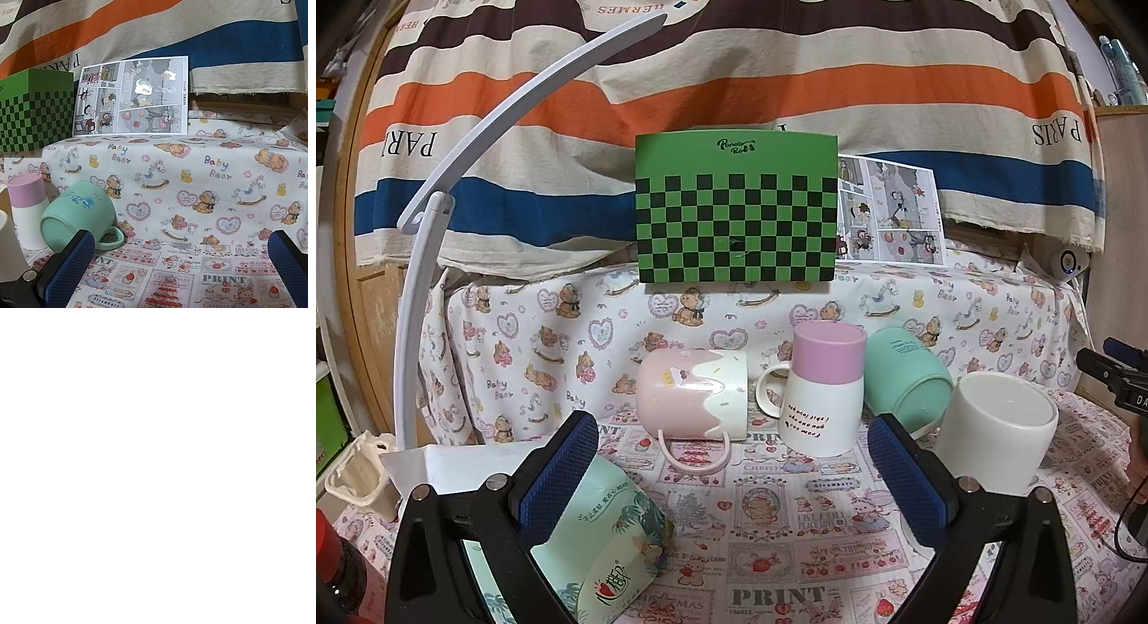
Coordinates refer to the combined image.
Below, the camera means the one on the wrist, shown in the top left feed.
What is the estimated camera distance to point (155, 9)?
34.9cm

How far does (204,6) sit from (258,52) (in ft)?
0.406

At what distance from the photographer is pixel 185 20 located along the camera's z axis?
0.324 meters

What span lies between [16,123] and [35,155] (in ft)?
0.213

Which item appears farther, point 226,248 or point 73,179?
point 73,179

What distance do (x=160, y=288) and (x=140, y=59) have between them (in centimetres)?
39.5

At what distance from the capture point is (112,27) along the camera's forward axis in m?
0.376

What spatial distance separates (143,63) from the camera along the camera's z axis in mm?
391

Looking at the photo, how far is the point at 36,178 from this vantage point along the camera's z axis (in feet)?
0.941

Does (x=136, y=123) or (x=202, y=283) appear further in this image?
(x=136, y=123)

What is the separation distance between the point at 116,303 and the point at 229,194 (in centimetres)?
19.6

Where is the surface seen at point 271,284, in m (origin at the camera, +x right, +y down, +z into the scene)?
(0.138, 0.157, 0.184)

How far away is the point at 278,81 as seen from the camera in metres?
0.243

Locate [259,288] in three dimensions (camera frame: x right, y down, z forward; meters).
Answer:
(0.120, 0.158, 0.183)

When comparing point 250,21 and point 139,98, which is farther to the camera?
point 139,98

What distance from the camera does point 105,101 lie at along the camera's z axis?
39.4cm

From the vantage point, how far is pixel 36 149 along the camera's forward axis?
0.305 m
